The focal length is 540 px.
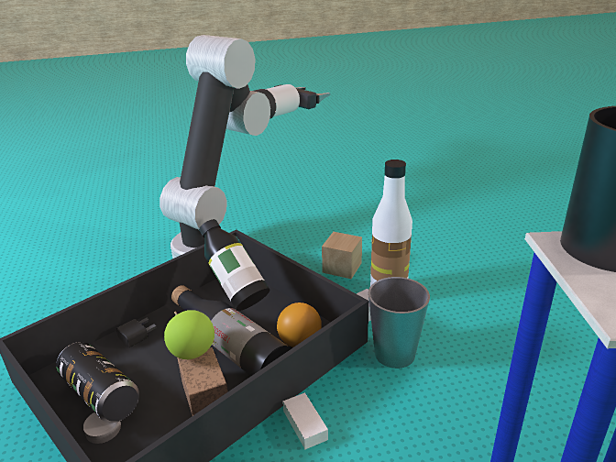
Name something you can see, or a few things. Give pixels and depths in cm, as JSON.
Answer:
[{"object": "block", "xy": [305, 421], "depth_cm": 64.4}, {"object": "bottle", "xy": [233, 267], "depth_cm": 76.4}, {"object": "plug", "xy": [134, 332], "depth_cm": 78.7}, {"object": "box", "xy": [202, 380], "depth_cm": 66.2}]

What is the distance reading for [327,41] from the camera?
2.800 meters

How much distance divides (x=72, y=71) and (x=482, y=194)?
6.497ft

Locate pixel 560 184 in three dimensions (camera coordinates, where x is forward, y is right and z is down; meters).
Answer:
(1.230, 0.574, -0.105)

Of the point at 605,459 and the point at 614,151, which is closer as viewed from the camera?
the point at 614,151

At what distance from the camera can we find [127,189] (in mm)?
1282

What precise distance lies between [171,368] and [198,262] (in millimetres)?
201

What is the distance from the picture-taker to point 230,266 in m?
0.765

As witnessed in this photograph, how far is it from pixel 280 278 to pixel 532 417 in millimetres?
418

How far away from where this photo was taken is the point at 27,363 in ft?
2.421

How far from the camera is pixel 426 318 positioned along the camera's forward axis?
0.832 metres

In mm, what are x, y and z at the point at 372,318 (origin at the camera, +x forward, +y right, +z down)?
(720, 86, 117)

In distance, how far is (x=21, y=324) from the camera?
2.788 ft

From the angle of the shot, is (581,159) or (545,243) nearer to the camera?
(581,159)

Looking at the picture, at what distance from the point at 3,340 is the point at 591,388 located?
68.2cm

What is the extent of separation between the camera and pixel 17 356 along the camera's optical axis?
72.5 cm

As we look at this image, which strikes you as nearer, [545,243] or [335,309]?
[545,243]

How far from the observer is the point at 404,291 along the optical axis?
751 mm
